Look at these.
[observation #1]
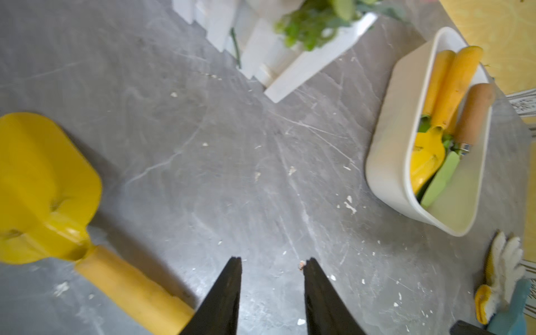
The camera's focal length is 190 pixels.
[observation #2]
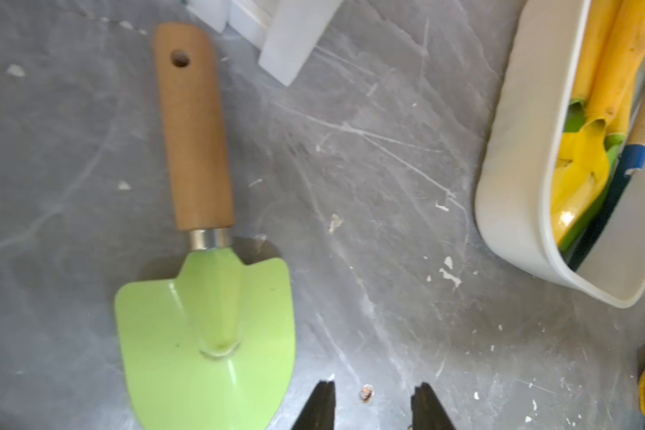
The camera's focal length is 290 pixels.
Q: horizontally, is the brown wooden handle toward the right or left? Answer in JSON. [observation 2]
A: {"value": "left"}
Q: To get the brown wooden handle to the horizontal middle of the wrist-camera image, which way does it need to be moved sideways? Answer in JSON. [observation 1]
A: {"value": "left"}
